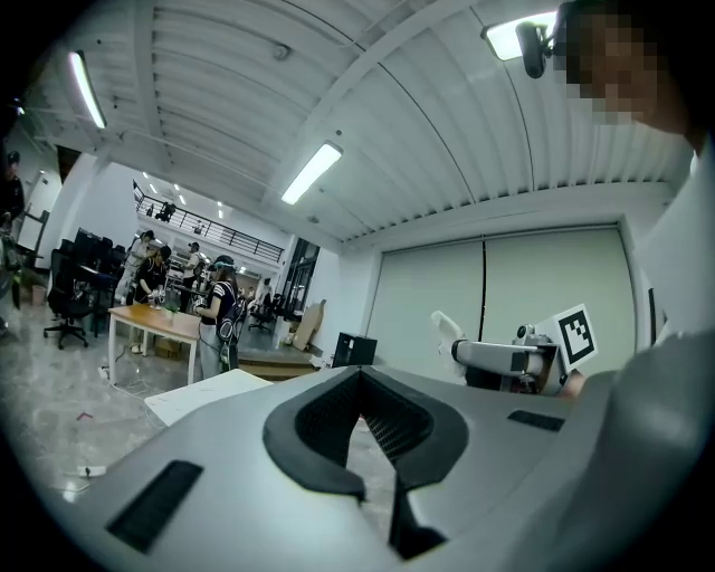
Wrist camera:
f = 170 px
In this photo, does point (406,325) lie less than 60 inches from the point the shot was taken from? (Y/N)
N
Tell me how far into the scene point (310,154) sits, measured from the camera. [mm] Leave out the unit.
1610
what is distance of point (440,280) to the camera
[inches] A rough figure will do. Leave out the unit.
90
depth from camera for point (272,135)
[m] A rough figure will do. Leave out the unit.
1.37
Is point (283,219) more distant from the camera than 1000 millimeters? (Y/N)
Y
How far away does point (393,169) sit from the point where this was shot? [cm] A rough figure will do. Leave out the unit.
167
